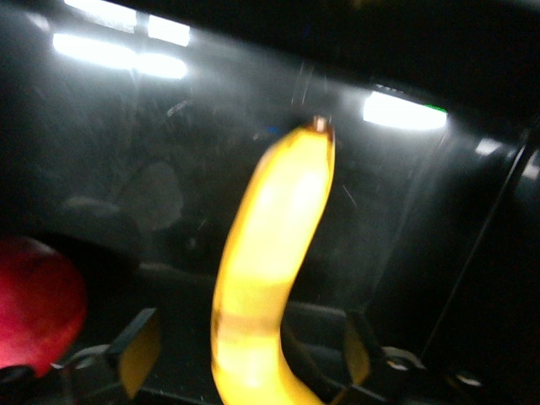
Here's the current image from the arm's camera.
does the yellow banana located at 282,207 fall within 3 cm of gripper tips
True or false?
False
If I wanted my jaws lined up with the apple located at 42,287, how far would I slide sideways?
Left 9.3 cm
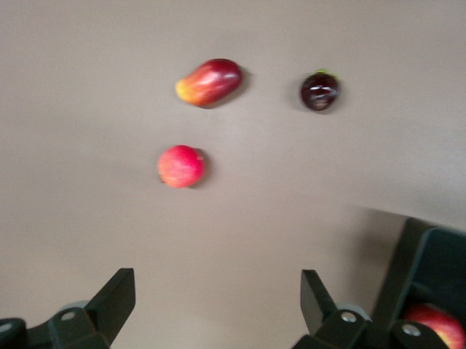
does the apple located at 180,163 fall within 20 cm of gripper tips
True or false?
False
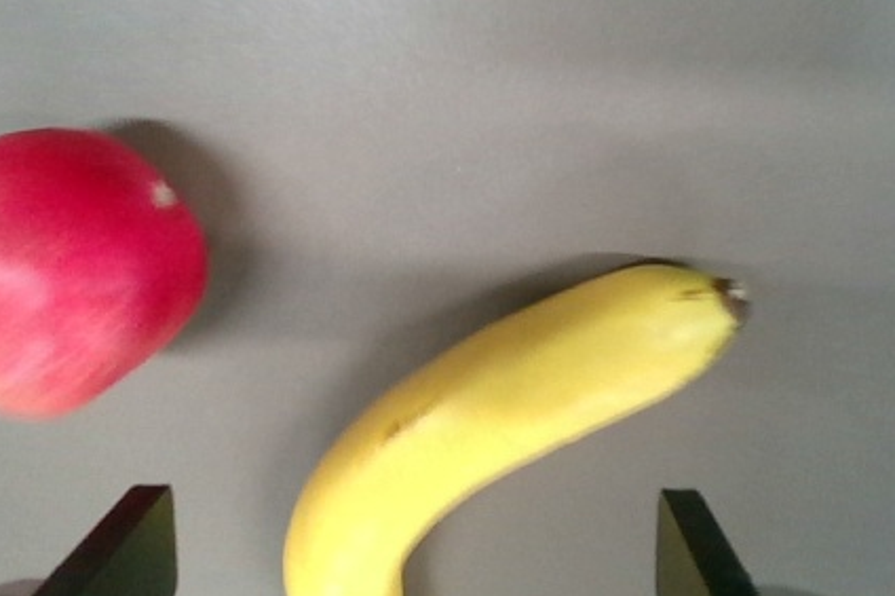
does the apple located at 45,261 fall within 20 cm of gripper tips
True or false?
True
